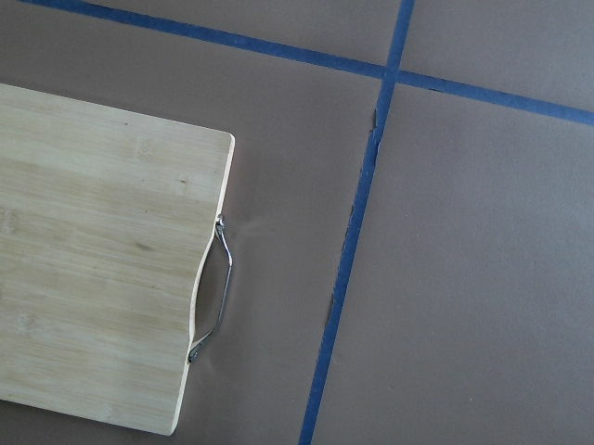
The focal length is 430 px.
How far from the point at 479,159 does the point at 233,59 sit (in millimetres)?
209

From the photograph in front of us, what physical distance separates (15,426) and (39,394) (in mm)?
45

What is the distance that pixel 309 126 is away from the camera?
0.338 metres

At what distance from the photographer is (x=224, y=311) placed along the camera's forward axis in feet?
1.126

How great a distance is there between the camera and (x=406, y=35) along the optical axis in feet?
1.100

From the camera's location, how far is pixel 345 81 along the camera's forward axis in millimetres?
337

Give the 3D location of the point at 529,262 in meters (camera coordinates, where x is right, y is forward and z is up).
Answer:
(0.184, 0.341, -0.033)

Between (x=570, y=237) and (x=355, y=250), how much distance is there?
170 millimetres

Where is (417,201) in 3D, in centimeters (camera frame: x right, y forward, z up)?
(9.4, 34.0, 1.5)

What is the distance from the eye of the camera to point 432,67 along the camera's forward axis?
1.102 ft

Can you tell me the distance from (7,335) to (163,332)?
0.399 feet

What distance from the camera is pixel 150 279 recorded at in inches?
13.02

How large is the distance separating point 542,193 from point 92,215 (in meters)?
0.351

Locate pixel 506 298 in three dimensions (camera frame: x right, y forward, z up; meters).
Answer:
(0.166, 0.342, -0.061)

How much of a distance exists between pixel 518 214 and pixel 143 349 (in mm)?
313

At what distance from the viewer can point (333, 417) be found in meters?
0.346

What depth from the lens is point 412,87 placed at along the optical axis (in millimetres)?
337

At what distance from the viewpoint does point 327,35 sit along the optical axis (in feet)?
1.102
